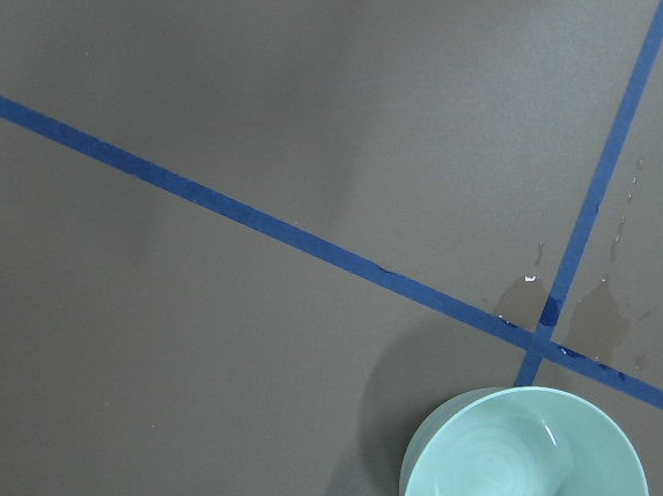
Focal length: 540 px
<question>Say how far the point at x=366, y=437 is from the point at x=13, y=443. I need it in millimetres. Reply in plain English.</question>
<answer>I get 179 mm.</answer>
<question>What's the range from the camera to the point at x=13, y=443? I need it in millimetres. Reply in plain English.</question>
<answer>It's roughly 265 mm from the lens.</answer>
<question>What's the camera's distance to the point at x=163, y=467? I need it in millimetres. Reply in plain English.</question>
<answer>The point at x=163, y=467 sits about 273 mm away.</answer>
<question>What depth would a depth sensor at the camera report for the point at x=333, y=140? I need it in millimetres. Reply in plain English.</question>
<answer>285 mm, roughly.</answer>
